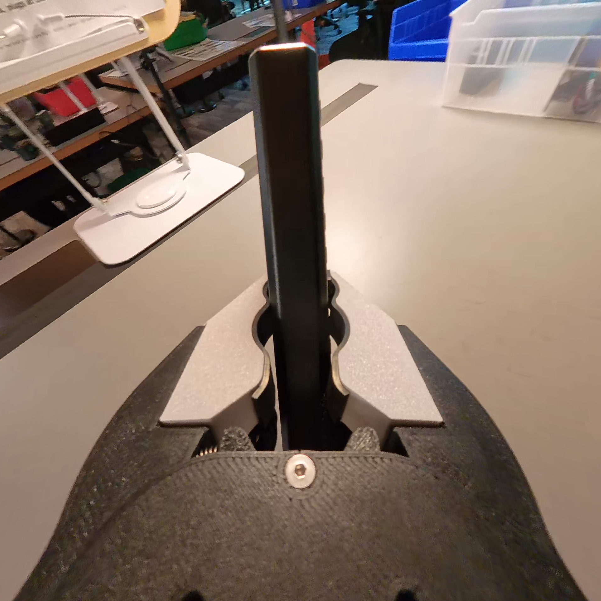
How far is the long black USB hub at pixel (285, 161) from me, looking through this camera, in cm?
It's roughly 8.1 centimeters from the lens.
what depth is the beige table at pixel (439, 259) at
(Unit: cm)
Estimated at 23.7 centimeters.
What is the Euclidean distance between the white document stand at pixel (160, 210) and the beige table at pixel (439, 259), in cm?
About 35.2 centimeters apart.
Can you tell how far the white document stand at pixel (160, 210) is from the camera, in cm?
That's 34.9 centimeters.
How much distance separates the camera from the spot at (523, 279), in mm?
212 millimeters or so.
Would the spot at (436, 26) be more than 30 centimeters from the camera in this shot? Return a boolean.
True
